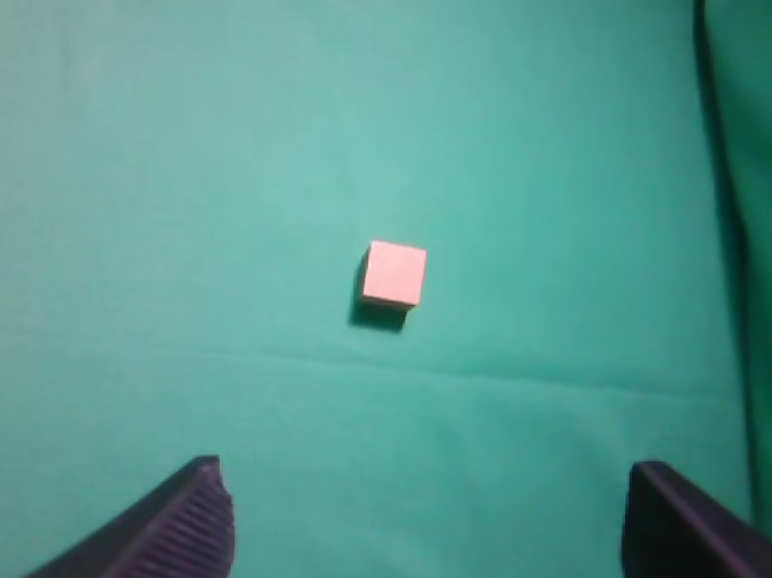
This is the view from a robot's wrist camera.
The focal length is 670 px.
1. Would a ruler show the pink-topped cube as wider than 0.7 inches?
yes
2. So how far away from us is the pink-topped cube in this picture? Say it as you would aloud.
fourteen inches
